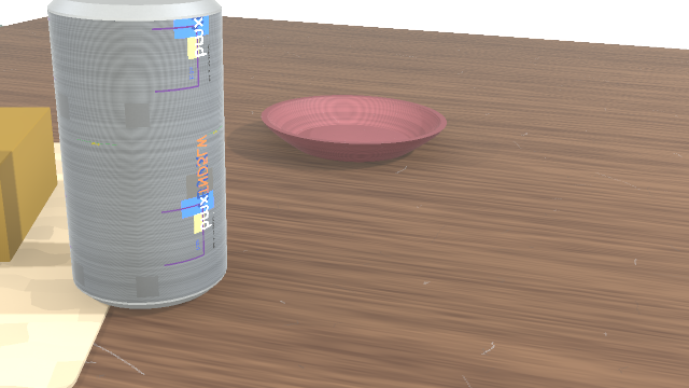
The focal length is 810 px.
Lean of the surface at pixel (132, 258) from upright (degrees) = 0
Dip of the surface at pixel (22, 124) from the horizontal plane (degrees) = 0
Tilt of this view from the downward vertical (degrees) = 70
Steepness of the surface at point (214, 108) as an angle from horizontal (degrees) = 90
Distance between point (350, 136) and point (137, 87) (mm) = 287
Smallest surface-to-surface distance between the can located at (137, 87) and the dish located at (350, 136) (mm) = 139
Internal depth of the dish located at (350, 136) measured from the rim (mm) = 17
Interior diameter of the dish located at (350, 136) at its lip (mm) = 119
